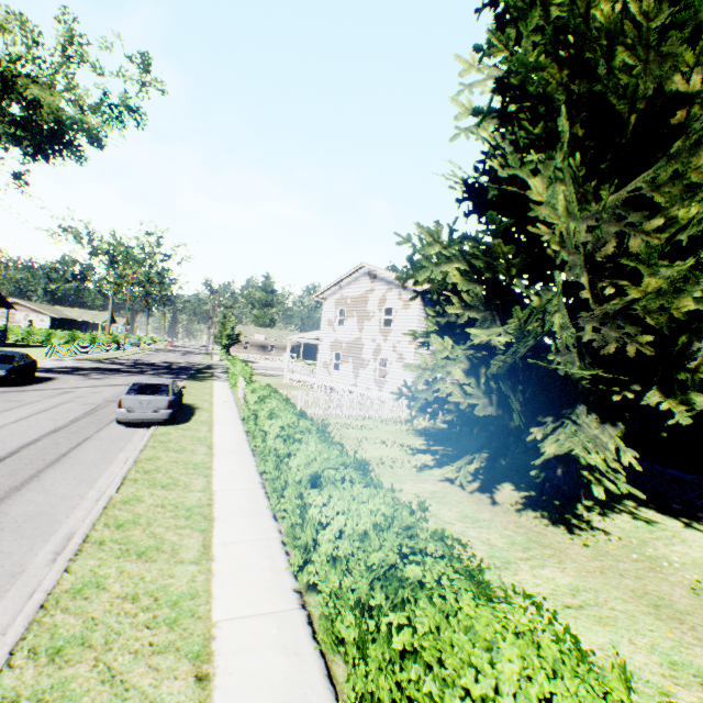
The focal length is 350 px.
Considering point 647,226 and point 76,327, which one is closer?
point 647,226

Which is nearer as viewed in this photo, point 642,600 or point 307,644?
point 307,644

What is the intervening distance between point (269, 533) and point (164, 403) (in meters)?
8.51

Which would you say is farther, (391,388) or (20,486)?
(391,388)

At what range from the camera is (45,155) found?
24.3 metres

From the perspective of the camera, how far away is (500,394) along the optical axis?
9.23 m

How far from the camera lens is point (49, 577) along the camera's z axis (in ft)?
15.5

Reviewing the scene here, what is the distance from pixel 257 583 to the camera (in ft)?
16.6

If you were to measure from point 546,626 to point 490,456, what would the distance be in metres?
8.17

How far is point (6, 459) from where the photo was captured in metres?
8.74

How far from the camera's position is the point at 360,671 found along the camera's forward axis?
3338 millimetres

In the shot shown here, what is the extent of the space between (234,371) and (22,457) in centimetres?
1553

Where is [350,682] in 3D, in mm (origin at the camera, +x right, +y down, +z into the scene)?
(-5, 2931, 3111)

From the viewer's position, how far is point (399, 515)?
3.97m

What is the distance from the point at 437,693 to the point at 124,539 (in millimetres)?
5599

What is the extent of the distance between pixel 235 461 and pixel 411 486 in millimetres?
5017

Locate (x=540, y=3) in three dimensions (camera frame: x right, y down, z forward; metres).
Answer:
(5.02, -9.20, 9.30)

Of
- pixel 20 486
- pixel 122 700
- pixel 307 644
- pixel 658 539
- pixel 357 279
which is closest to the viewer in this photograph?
pixel 122 700

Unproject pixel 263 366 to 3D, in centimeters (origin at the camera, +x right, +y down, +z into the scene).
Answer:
(-1360, 228, 5406)

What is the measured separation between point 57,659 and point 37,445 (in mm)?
8683

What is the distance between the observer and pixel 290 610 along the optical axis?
461 cm

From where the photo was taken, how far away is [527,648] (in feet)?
7.61

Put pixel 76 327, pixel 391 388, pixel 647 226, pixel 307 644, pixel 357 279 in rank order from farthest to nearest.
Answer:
pixel 76 327, pixel 357 279, pixel 391 388, pixel 647 226, pixel 307 644
